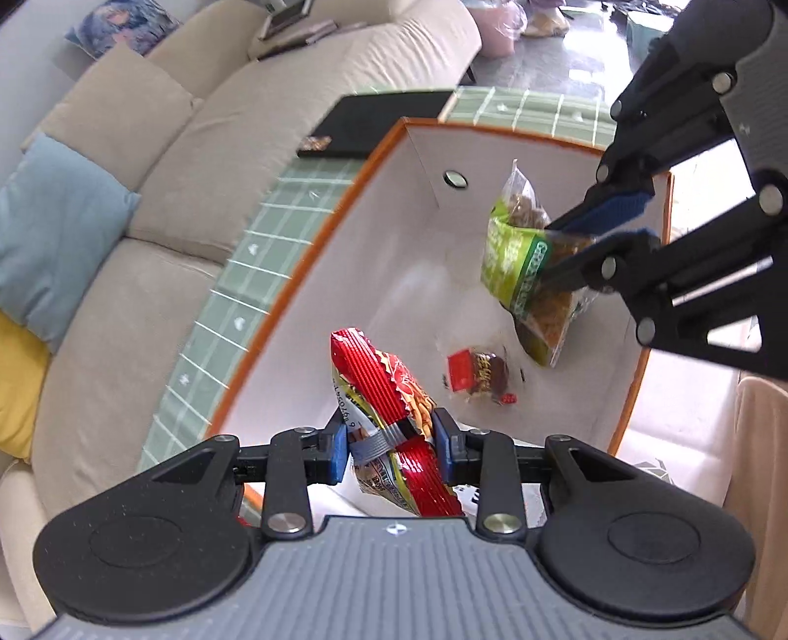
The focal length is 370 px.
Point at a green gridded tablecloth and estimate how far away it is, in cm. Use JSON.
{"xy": [256, 246], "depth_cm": 44.1}
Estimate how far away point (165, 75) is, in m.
0.701
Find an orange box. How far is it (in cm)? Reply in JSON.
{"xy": [315, 256], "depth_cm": 24.2}
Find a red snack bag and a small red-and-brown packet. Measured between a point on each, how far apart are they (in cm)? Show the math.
Red snack bag: pixel (389, 389), depth ≈ 12.3 cm
Small red-and-brown packet: pixel (480, 377), depth ≈ 24.0 cm
Difference across the image ≈ 6.0 cm
Depth difference = 24.0 − 12.3 = 11.7 cm
Distance = √(difference across the image² + depth difference²) = √(6.0² + 11.7²) = 13.1 cm
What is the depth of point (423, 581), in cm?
4.7
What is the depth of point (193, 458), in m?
0.080
